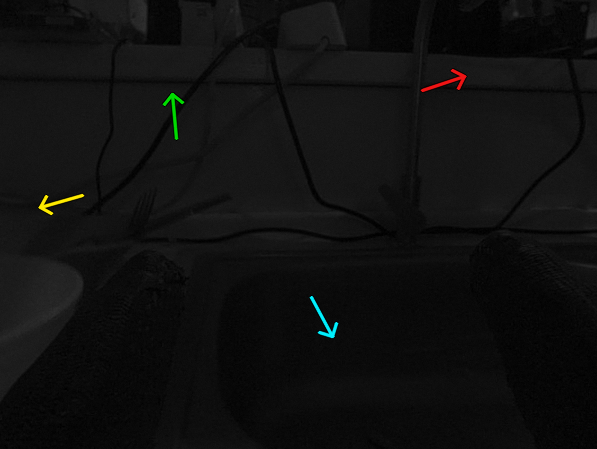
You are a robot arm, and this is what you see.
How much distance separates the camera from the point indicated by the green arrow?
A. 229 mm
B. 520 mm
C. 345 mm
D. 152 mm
B.

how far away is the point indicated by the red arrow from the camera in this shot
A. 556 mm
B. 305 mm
A.

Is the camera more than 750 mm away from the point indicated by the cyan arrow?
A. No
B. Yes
A.

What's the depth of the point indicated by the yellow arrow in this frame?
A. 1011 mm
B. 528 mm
B.

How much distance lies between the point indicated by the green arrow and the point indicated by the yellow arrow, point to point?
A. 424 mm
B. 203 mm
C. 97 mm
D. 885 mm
B.

